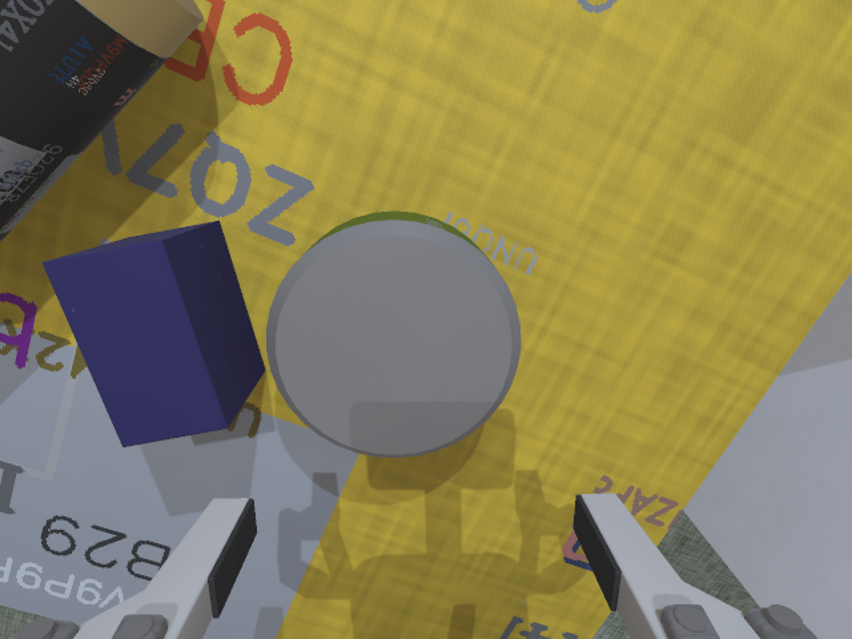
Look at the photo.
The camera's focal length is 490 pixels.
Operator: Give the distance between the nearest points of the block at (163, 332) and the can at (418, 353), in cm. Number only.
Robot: 1.3
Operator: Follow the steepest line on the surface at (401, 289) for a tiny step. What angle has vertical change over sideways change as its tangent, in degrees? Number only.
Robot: 0
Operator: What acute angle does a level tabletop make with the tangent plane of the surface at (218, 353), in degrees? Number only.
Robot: 90
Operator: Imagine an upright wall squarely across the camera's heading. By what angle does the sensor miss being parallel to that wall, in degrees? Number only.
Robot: 71
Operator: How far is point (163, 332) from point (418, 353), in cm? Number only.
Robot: 7.7
